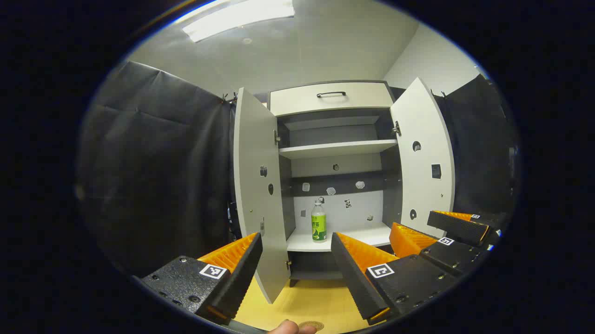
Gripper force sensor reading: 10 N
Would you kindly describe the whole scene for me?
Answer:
A wide, round fisheye view shows a small cupboard with both doors swung open and a single bottle standing on one of its shelves. Dark sheeting hangs on either side, and a bright light shines from the ceiling. Gripper fingers reach in from the lower part of the view, and a bit of a person's hand shows at the bottom edge.
What is the distance between the dark handle located at (x=332, y=93) and point (x=222, y=163), measured point to point (metres)?
Answer:
Close to 0.743 m.
I want to know how far point (x=379, y=133) is from the camera. (in metres)
Answer:
Close to 0.642 m.
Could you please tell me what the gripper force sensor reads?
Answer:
The gripper force sensor reads 10 N.
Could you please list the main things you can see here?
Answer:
I can see an open white and grey cabinet with a drawer, a bottle with a green label, black sheeting, a ceiling light and orange and black gripper fingers.
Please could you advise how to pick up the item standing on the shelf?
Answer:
Grip its middle gently, keeping it upright.
The dark handle located at (x=332, y=93): less than 1 m from camera? True or false?
Answer:
true
